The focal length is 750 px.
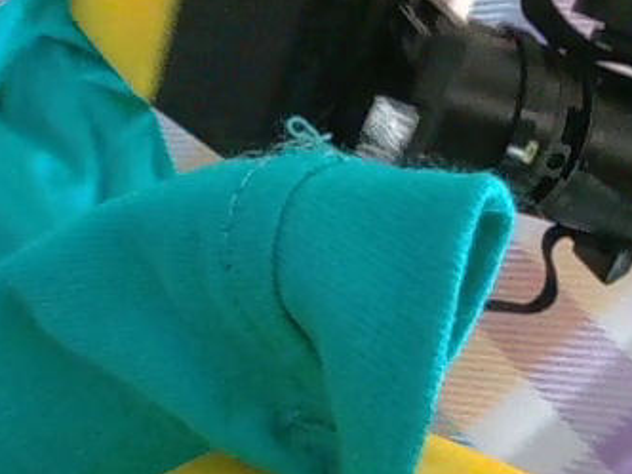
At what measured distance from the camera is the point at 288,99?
206 millimetres

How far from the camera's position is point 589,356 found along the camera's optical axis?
0.706 metres

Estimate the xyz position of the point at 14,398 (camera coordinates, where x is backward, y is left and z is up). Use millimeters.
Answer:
(-103, 40, -21)

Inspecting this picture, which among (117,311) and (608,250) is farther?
(608,250)

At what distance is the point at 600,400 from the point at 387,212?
0.706 meters

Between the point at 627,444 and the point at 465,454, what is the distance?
694 mm

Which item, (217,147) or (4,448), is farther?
(217,147)

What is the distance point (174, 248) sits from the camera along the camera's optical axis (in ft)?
0.272

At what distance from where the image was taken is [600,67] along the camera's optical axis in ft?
0.769

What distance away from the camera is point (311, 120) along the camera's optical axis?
0.211 metres

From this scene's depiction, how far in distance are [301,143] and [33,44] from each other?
0.080m

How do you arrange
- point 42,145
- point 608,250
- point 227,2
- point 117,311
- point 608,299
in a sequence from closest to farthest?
point 117,311 → point 227,2 → point 42,145 → point 608,250 → point 608,299

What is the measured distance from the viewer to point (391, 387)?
0.065m

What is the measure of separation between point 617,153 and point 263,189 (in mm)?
182

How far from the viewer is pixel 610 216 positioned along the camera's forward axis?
23.9cm

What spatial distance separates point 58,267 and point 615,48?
7.71 inches

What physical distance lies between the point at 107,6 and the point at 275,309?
149 mm

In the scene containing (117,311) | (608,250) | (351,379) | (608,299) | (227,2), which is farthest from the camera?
(608,299)

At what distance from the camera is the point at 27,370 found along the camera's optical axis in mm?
101

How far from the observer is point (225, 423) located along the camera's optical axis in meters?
0.081

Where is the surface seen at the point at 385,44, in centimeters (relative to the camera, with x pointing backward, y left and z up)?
(-20.2, -1.9, 5.3)

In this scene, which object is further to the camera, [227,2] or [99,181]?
[99,181]

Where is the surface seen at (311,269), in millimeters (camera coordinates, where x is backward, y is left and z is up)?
(-70, 0, -3)
